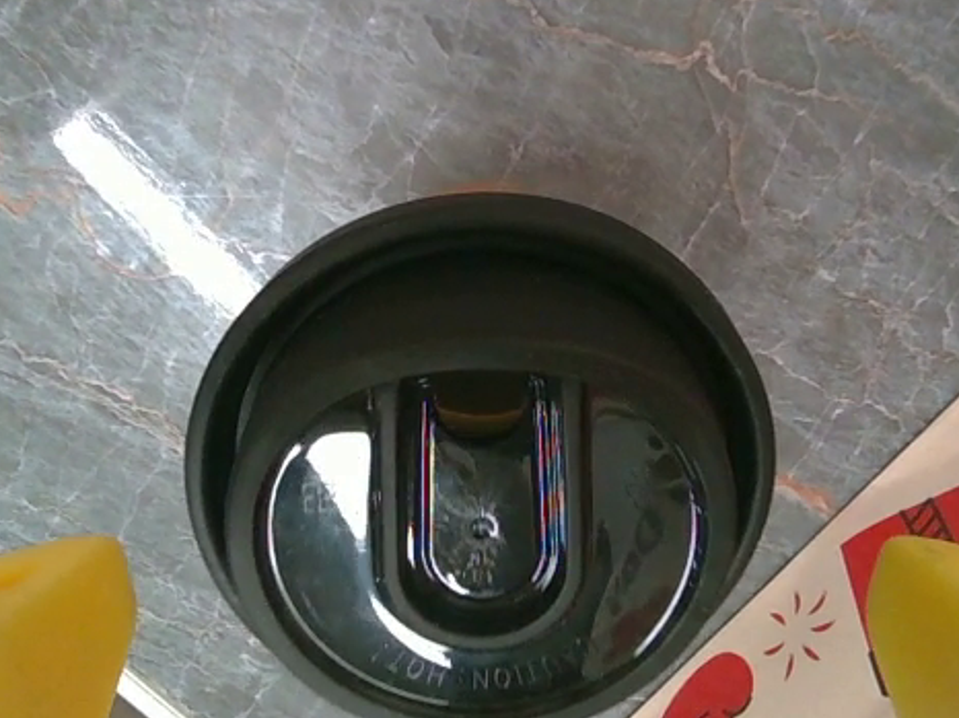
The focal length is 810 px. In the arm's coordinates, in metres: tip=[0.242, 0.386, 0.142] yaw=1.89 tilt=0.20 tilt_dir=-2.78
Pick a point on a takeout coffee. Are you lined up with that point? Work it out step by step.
Takeout coffee: pixel (480, 463)
Going straight down, the gripper lands at: (502, 492)
Error right in the picture: about -0.004 m
Error up in the picture: about 0.004 m
Picture right, in the arm's axes = (cos(yaw), sin(yaw)) = (cos(1.89), sin(1.89)) = (-0.314, 0.949)
Picture up, in the arm's axes = (-sin(yaw), cos(yaw)) = (-0.949, -0.314)
Move = error right * picture right + error up * picture up = -0.004 * (-0.314, 0.949) + 0.004 * (-0.949, -0.314) = (-0.003, -0.005) m
Target = tip + move = (0.242, 0.386) + (-0.003, -0.005) = (0.239, 0.381) m
Length of the move = sqrt((-0.003)^2 + (-0.005)^2) = 0.006 m
Lined up (within 0.02 m)? 0.006 < 0.02, so yes
